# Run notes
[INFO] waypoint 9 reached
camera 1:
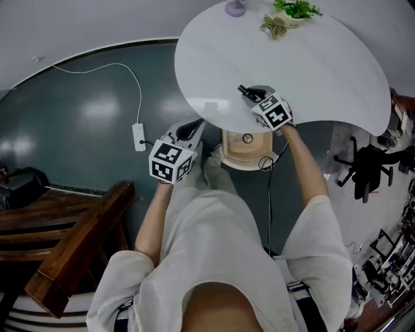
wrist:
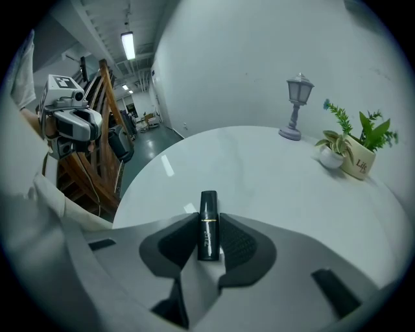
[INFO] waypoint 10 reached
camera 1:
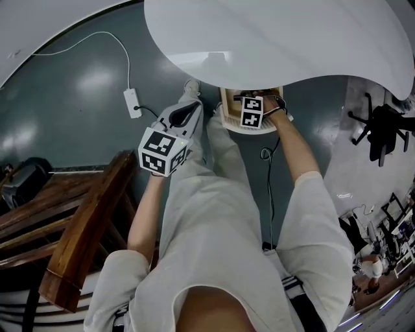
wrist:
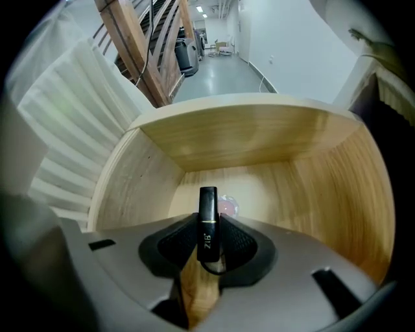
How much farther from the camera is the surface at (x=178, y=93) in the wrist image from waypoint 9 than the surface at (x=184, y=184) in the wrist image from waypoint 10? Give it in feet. 3.8 ft.
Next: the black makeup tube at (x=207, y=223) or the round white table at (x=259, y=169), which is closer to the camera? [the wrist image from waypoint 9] The black makeup tube.
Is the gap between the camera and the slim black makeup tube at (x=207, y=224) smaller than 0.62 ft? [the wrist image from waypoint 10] Yes.
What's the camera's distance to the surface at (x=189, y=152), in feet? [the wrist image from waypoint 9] About 0.8 ft.
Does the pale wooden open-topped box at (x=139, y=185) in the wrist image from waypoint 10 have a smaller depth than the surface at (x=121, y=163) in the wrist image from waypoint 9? Yes.
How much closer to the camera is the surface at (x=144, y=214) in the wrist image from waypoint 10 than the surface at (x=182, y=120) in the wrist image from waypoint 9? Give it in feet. 5.1 ft.
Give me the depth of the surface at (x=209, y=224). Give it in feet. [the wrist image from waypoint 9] About 0.3 ft.
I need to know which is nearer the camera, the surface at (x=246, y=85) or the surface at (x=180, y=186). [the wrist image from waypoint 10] The surface at (x=180, y=186).
